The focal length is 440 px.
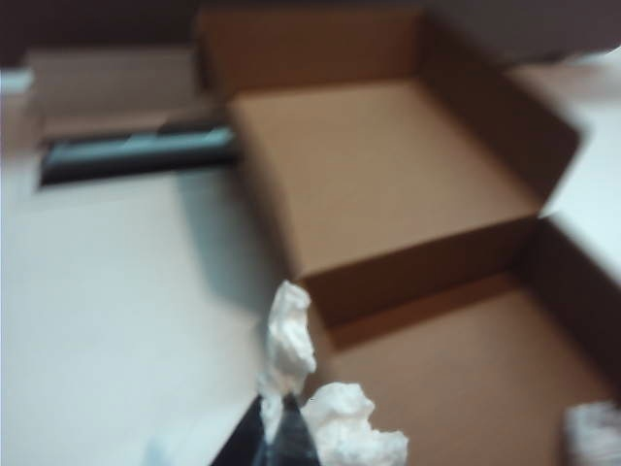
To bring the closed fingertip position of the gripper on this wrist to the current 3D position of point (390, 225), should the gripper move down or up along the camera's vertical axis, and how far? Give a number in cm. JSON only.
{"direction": "up", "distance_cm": 4.3}

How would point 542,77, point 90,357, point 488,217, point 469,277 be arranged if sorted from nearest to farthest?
point 90,357 → point 488,217 → point 469,277 → point 542,77

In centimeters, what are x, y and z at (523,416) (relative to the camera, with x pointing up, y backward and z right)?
(-11.1, -27.0, 12.5)

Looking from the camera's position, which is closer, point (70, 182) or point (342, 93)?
point (70, 182)

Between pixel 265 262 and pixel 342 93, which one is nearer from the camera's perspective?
pixel 265 262

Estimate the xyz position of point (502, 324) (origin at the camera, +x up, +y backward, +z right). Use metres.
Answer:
(-0.065, -0.316, 0.131)

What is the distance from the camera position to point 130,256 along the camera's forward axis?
30.4cm

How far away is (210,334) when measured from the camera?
0.899 ft

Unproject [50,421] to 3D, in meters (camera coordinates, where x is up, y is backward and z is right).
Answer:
(-0.096, -0.225, -0.137)

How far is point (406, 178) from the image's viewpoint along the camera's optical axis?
317 millimetres

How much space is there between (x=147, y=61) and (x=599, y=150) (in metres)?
0.499

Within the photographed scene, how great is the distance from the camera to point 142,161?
0.371m

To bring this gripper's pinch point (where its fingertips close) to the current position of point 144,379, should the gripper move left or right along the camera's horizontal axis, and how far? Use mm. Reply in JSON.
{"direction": "left", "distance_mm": 89}

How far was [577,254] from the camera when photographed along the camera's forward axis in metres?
0.292

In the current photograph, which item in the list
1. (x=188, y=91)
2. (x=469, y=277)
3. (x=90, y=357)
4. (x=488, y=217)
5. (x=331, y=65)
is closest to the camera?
(x=90, y=357)

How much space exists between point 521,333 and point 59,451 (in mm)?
289

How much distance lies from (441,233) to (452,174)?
0.068m

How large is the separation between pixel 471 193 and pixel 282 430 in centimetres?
26.9

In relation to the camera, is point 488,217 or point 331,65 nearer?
point 488,217

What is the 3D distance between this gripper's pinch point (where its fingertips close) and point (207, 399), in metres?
0.170

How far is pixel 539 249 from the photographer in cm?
31.6

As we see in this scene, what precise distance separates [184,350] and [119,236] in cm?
10.5

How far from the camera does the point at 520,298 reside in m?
0.334

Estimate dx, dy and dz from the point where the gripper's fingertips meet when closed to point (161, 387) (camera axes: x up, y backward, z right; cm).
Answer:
(-4.8, -15.2, -7.8)

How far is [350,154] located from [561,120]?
5.54 inches

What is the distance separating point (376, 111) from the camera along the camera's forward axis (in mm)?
375

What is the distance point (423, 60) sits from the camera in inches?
15.22
